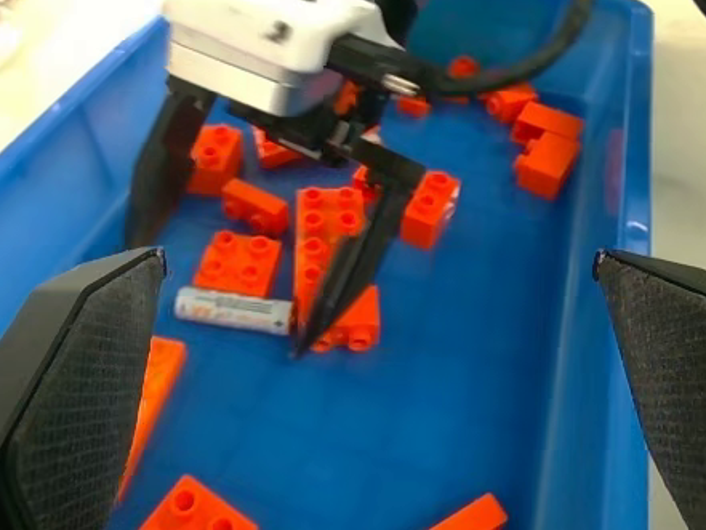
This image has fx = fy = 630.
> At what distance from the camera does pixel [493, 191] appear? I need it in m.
0.301 m
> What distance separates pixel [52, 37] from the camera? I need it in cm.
40.5 cm
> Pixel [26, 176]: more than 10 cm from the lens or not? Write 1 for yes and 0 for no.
1
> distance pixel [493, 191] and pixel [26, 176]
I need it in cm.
20.3 cm
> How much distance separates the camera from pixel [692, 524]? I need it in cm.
8.0 cm
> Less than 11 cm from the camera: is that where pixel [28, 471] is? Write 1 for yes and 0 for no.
1
